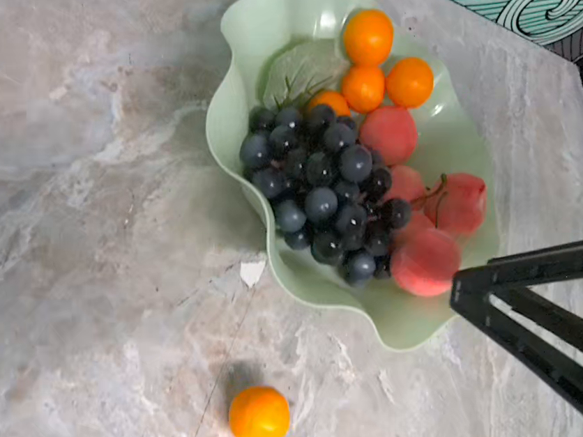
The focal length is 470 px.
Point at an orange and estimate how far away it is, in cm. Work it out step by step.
Pixel: (259, 409)
Opposite edges: (229, 417), (289, 417)
Apparent size = 289 - 229 = 60 px
Physical size ≈ 3.2 cm
Distance from the camera = focal length * physical size / apparent size = 470 * 3.2 / 60 = 25.1 cm
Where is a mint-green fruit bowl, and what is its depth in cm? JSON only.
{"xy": [296, 12], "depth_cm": 29.9}
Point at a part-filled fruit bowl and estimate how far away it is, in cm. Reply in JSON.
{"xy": [347, 142], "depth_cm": 26.2}
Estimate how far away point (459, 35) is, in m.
0.514
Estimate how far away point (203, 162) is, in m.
0.298
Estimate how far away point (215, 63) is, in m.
0.325
